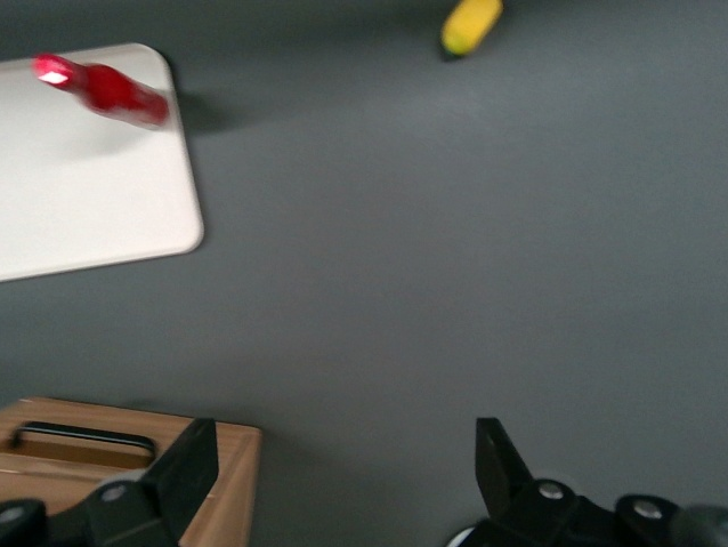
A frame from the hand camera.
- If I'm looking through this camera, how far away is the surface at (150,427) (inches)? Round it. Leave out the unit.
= 23
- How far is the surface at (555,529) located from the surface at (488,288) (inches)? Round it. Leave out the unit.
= 22
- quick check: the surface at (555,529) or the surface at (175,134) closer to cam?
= surface at (555,529)
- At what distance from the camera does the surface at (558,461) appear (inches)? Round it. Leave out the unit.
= 26
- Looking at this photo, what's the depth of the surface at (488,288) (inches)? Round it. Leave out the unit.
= 24
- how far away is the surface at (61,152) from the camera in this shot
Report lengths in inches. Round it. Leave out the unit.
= 23
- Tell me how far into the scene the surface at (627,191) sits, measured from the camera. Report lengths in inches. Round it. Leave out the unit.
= 23
